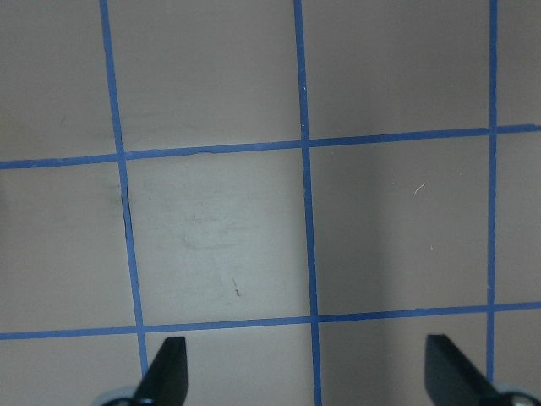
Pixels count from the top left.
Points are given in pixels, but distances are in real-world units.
[INFO] pixel column 423, row 105 ↔ pixel column 245, row 212 distance: 0.266 metres
[INFO] pixel column 226, row 79 range from camera: 0.493 metres
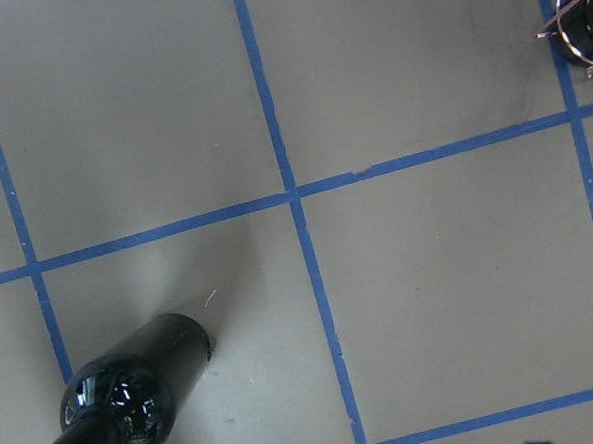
[INFO] pixel column 71, row 262 ↔ pixel column 415, row 379 distance: 0.321 metres
[INFO] pixel column 472, row 408 range from camera: 0.493 metres
